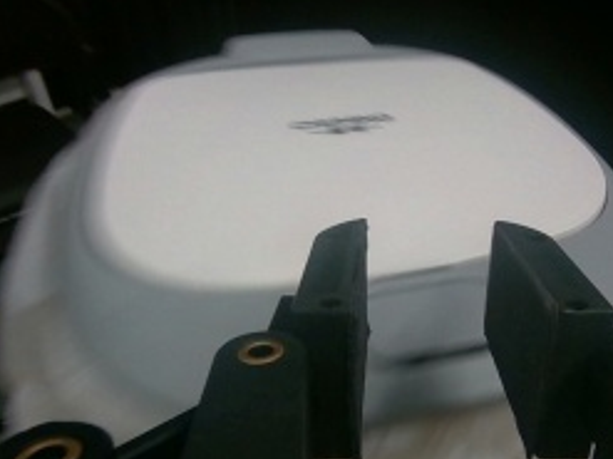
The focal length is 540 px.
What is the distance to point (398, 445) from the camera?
0.393ft

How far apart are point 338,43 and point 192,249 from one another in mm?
159

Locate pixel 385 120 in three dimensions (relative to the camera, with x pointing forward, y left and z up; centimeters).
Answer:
(19.7, -2.9, 4.0)

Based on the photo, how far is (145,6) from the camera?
2.21 meters

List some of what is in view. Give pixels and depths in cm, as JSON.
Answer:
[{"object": "lid", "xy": [351, 164], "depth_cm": 17.6}]

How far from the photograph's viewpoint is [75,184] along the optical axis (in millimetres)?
183

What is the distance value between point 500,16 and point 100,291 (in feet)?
4.34

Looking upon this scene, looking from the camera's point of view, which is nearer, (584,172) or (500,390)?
(500,390)

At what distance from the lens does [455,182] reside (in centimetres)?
16.7

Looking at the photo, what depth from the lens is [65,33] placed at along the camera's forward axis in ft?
2.87

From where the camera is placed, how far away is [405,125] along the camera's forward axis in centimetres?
19.4

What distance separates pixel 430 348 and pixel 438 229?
0.135 feet

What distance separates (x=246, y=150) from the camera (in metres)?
0.18

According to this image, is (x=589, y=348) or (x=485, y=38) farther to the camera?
(x=485, y=38)

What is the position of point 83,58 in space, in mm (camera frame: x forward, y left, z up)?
(922, 351, 272)

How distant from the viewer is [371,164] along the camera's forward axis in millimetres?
175
